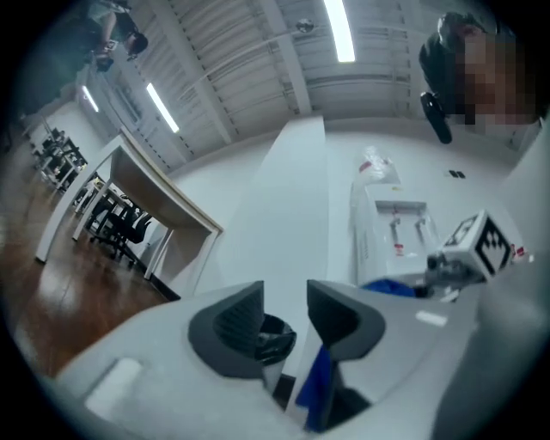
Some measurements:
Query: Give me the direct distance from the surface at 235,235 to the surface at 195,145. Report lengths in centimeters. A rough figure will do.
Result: about 325 cm
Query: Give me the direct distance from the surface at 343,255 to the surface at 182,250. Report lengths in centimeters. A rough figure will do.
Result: about 131 cm
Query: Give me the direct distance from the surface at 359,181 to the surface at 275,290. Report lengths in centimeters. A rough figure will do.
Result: about 68 cm
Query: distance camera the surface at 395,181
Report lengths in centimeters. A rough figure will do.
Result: about 51 cm
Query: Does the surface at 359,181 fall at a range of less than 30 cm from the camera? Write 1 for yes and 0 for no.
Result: 0
